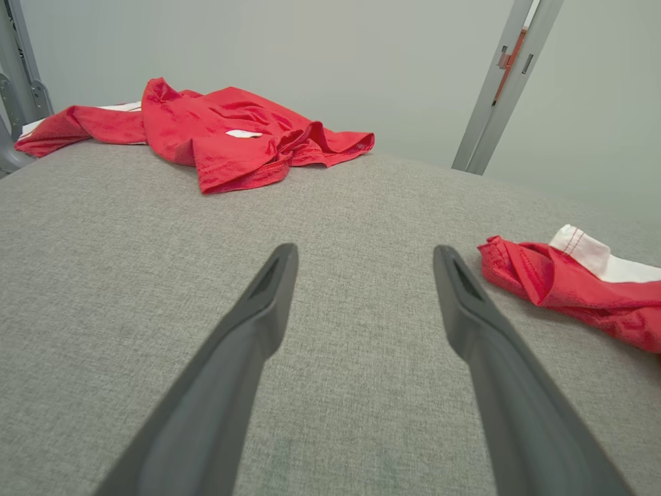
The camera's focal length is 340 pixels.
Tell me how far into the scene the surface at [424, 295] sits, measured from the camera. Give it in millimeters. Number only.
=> 233
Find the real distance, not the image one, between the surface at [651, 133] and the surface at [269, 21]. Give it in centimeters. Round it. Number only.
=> 79
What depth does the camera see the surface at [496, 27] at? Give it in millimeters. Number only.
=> 558
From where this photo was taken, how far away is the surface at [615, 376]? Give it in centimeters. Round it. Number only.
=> 20
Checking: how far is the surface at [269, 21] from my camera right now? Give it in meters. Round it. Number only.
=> 0.62
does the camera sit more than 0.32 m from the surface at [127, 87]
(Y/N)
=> Y
